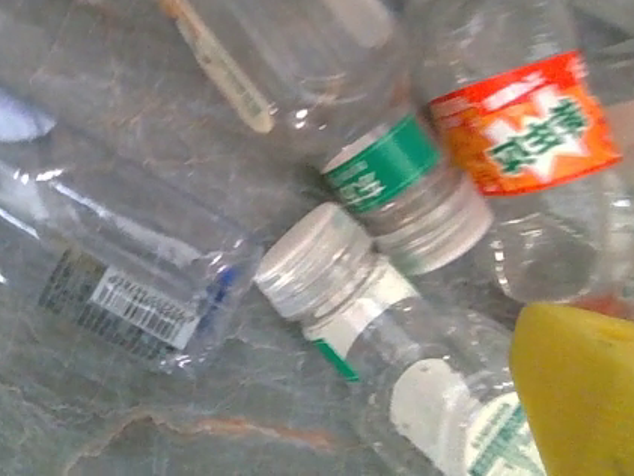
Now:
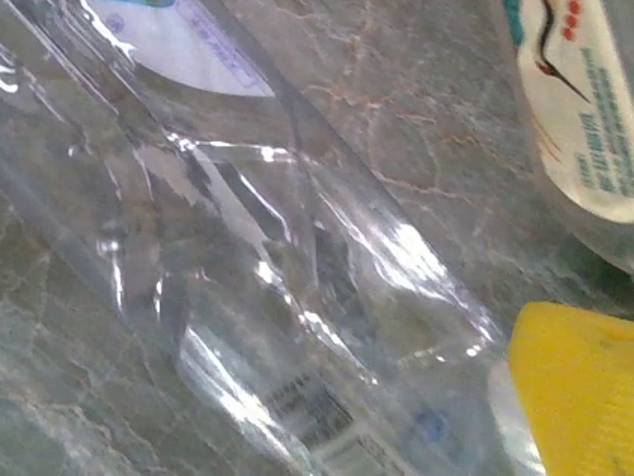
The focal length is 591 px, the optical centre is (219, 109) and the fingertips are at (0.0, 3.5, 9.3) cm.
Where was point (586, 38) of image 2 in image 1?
[200, 34]
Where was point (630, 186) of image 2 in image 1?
[256, 106]
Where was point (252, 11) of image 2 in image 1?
[39, 86]
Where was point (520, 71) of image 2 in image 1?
[205, 68]
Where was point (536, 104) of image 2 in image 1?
[217, 83]
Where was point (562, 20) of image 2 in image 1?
[190, 30]
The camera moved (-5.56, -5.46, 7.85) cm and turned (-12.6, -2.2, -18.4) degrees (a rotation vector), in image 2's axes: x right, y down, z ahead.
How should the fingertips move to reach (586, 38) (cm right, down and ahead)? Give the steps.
Same point in image 1: (200, 34)
Lens distortion: small
Without the rotation = (200, 34) rotated by (12.6, 2.2, 18.4) degrees = (270, -100)
Disparity in x = 270 − 586 = -316 px
Pixels from centre = 270 − 219 = 51 px
Depth = (focal length × move right − pixels from centre × move ahead) ÷ disparity = (591 × (-5.56) − 51 × 7.85) ÷ (-316) = (-3285.96 − 400.35) ÷ (-316) = -3686.31 ÷ (-316) = 11.7 cm
Right of the camera = (x − centre x) × depth ÷ focal length = (586 − 219) × 11.7 ÷ 591 = 7.3 cm
Down from the camera = (y − centre y) × depth ÷ focal length = (38 − 109) × 11.7 ÷ 591 = -1.4 cm
From the fingertips = (right, down, depth) − fingertips = (7.3, -1.4, 11.7) − (0.0, 3.5, 9.3) = (7.3, -4.9, 2.4) cm
Between the fingers? no
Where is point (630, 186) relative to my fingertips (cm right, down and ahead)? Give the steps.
Same point in image 1: (256, 106)
Lens distortion: small
Without the rotation = (256, 106) rotated by (12.6, 2.2, 18.4) degrees = (300, -8)
Disparity in x = 300 − 630 = -330 px
Pixels from centre = 300 − 219 = 81 px
Depth = (focal length × move right − pixels from centre × move ahead) ÷ disparity = (591 × (-5.56) − 81 × 7.85) ÷ (-330) = (-3285.96 − 635.85) ÷ (-330) = -3921.81 ÷ (-330) = 11.9 cm
Right of the camera = (x − centre x) × depth ÷ focal length = (630 − 219) × 11.9 ÷ 591 = 8.3 cm
Down from the camera = (y − centre y) × depth ÷ focal length = (186 − 109) × 11.9 ÷ 591 = 1.6 cm
From the fingertips = (right, down, depth) − fingertips = (8.3, 1.6, 11.9) − (0.0, 3.5, 9.3) = (8.3, -1.9, 2.6) cm
Between the fingers? no
